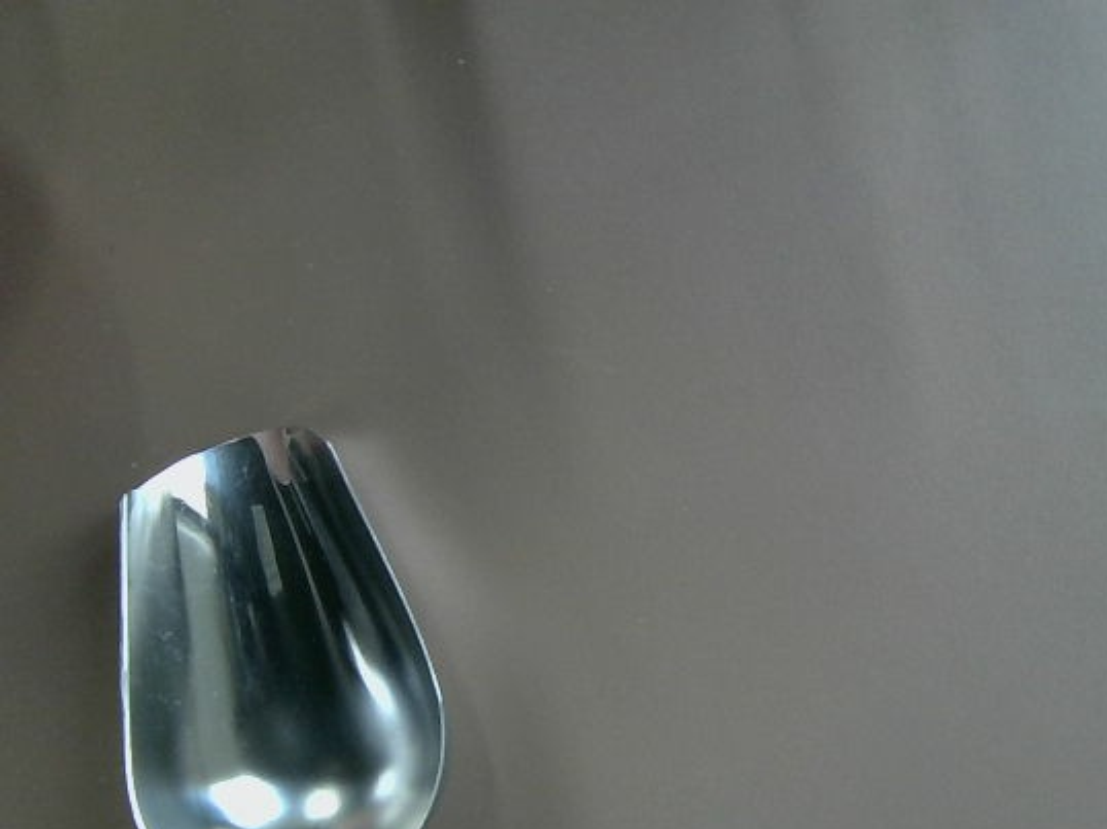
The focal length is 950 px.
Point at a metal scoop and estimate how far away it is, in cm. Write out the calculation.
Position in the image: (284, 704)
Endpoints: (124, 707), (441, 707)
Apparent span = 441 - 124 = 317 px
Physical span: about 9.9 cm
Distance from the camera = focal length * physical span / apparent span = 950 * 9.9 / 317 = 29.7 cm
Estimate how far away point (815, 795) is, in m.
0.32
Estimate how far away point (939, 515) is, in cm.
31.8
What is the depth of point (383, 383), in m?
0.32
